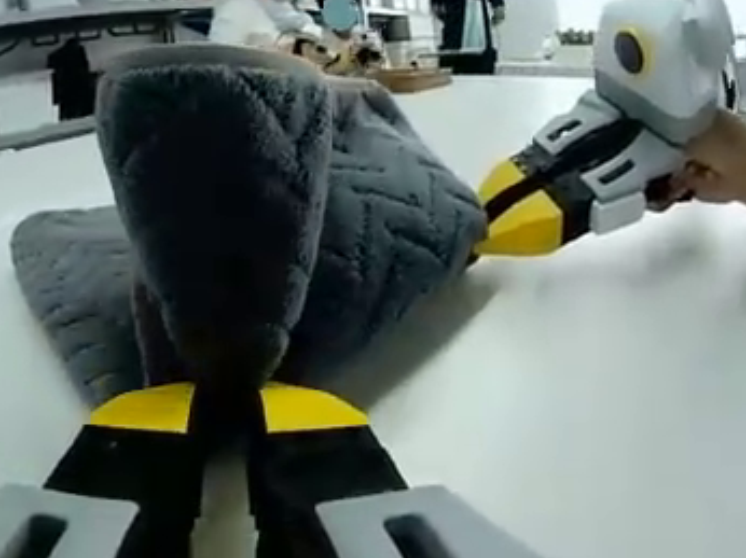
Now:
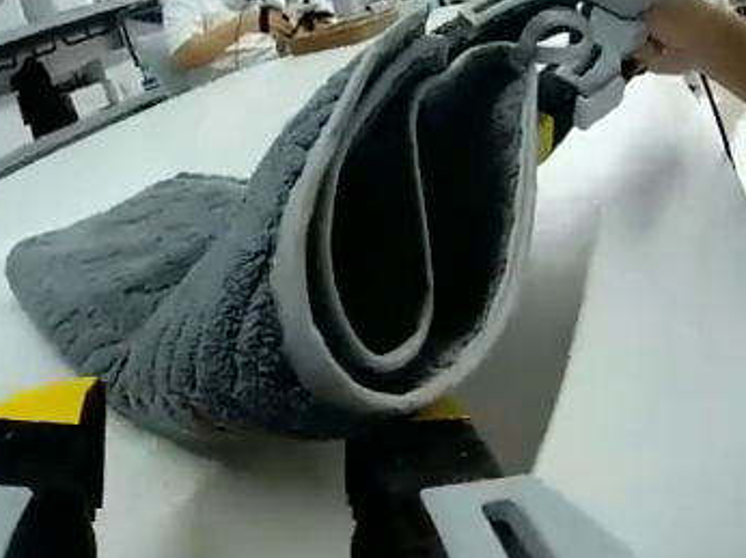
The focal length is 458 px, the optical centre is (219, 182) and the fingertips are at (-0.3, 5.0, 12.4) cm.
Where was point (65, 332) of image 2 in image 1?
[77, 333]
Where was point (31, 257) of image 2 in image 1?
[45, 234]
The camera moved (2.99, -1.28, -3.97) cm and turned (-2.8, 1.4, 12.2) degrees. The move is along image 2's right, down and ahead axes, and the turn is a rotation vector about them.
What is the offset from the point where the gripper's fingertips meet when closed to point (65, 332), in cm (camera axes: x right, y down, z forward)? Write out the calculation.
Match in image 1: (77, 333)
Lens distortion: too large to triangulate
Estimated depth ≈ 23.3 cm
Right of the camera ≈ -8.5 cm
Down from the camera ≈ 8.3 cm
Offset = (right, down, depth) - fingertips = (-8.5, 8.3, 23.3) - (-0.3, 5.0, 12.4) = (-8.2, 3.3, 10.9) cm
Would closing now pinch that exact spot? no
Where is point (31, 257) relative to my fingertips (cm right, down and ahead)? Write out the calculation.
Match in image 1: (45, 234)
Lens distortion: too large to triangulate
Estimated depth ≈ 33.6 cm
Right of the camera ≈ -14.9 cm
Down from the camera ≈ 5.9 cm
Offset = (right, down, depth) - fingertips = (-14.9, 5.9, 33.6) - (-0.3, 5.0, 12.4) = (-14.6, 0.9, 21.2) cm
Would closing now pinch that exact spot? no
